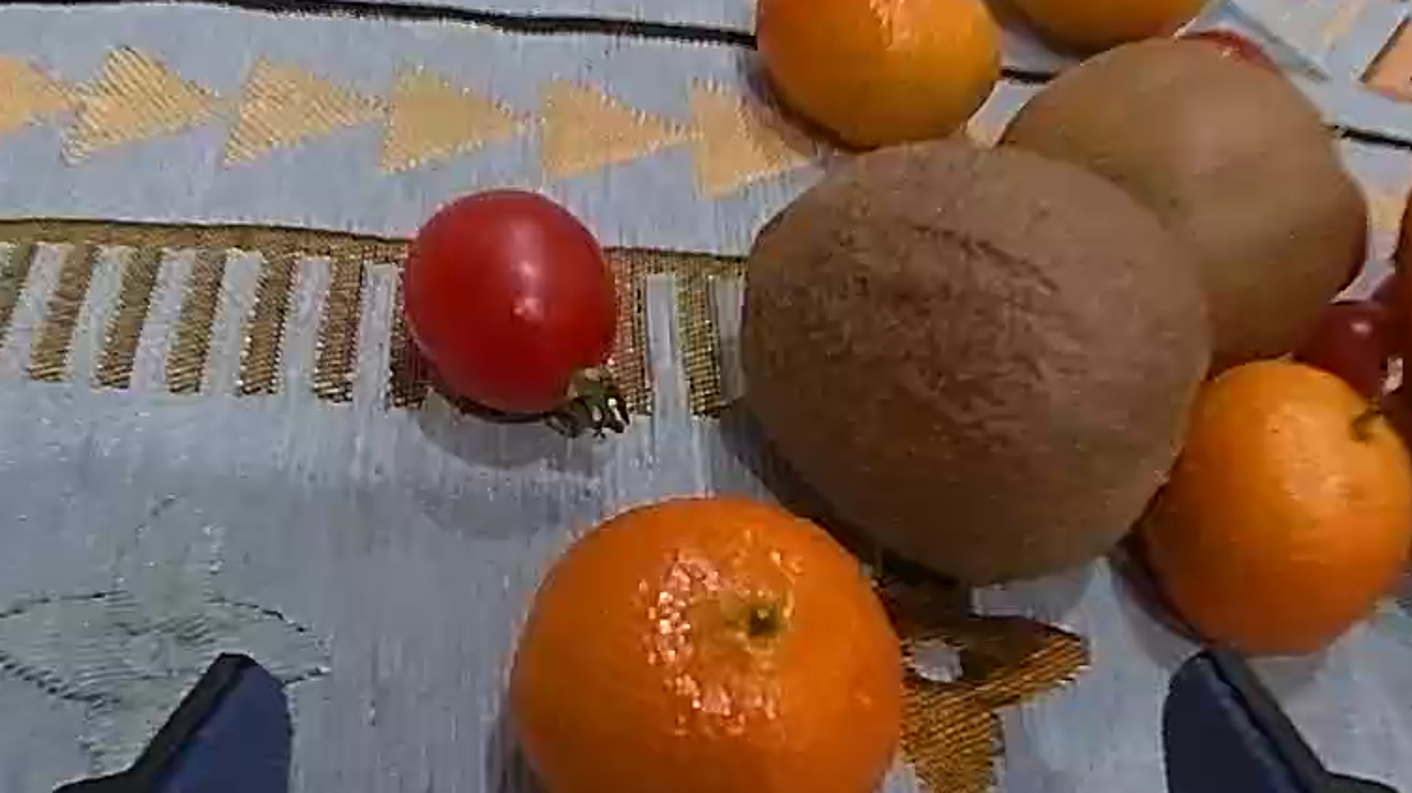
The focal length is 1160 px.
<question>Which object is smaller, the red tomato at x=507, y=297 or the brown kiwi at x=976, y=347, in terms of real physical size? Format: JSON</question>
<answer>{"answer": "red tomato"}</answer>
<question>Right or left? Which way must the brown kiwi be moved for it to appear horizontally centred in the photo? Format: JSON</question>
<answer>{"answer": "left"}</answer>
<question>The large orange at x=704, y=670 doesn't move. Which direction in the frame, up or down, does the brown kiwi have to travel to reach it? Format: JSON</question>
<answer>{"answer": "down"}</answer>
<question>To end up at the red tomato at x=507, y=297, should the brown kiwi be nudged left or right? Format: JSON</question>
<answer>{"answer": "left"}</answer>
